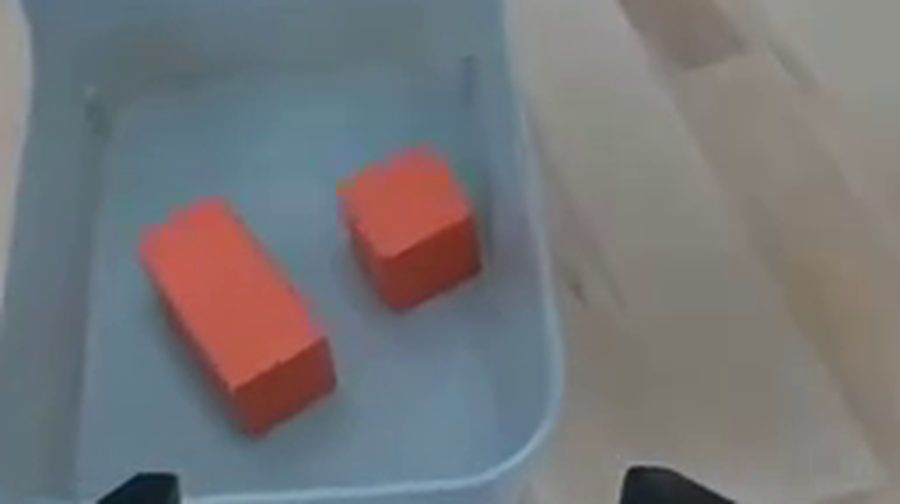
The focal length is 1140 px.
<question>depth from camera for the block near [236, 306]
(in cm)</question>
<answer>Close to 30.9 cm.</answer>
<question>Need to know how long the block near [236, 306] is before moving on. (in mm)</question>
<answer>I'd put the block near [236, 306] at 66 mm.</answer>
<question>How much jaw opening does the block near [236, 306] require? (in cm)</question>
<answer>3.1 cm or so.</answer>
